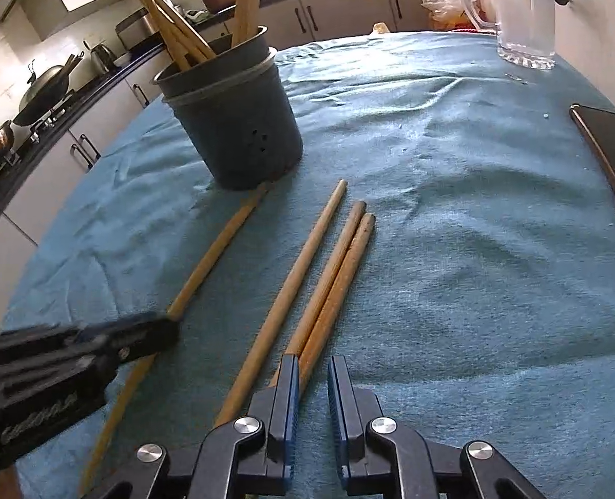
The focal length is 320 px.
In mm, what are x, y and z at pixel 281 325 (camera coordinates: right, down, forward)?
(-12, 36, 148)

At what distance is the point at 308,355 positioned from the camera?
130mm

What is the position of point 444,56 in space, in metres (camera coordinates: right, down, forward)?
(0.164, -0.240, 0.305)

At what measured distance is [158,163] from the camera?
0.311 meters

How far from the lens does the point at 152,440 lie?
0.127 meters

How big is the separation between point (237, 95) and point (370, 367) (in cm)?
16.4

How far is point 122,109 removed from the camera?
1.081 metres

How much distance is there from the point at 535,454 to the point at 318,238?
15.1 centimetres

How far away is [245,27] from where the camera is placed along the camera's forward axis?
0.170m

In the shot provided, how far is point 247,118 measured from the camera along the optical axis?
0.602ft

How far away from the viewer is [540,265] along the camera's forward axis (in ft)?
0.418

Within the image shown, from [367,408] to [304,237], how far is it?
11.2 cm

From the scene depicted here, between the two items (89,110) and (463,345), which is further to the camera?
(89,110)

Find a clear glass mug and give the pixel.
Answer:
(525, 4)

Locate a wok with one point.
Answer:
(44,86)

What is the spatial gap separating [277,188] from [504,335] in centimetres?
16.7

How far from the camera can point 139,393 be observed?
0.146 metres

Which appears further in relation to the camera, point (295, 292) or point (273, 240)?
point (273, 240)

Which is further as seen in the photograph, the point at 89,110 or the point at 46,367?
the point at 89,110
